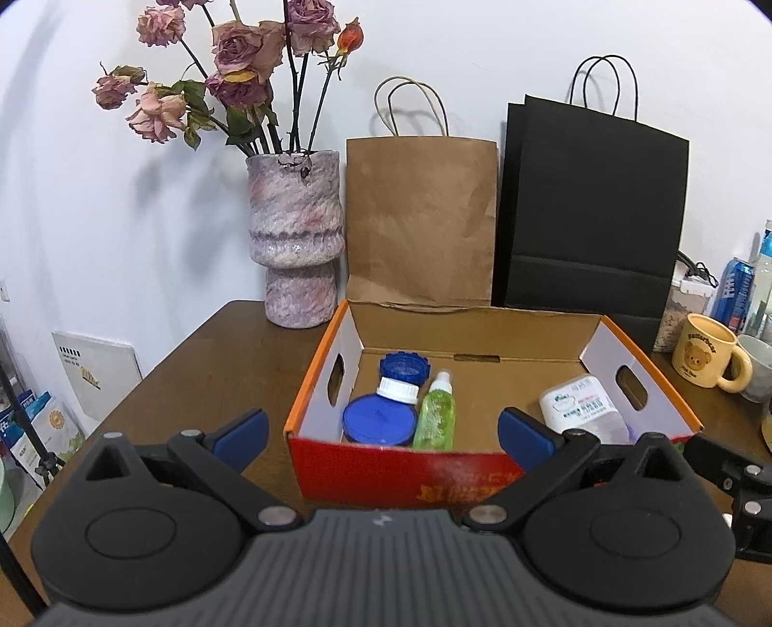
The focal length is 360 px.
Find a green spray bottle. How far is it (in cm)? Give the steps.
Pixel: (435, 416)
Edges: (420, 409), (455, 412)
Apparent span = √((455 − 420)² + (412 − 409)²) = 35 px
Actual span ≈ 3.1 cm
Distance = focal length × actual span ÷ apparent span = 360 × 3.1 ÷ 35 = 31.9 cm
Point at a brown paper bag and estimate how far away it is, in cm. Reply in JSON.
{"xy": [420, 221], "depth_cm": 46.2}
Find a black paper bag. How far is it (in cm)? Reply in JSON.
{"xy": [588, 217], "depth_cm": 38.4}
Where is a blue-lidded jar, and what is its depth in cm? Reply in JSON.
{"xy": [378, 424], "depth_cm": 30.7}
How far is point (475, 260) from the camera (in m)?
0.466
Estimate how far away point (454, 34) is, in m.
0.393
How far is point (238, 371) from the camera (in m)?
0.403
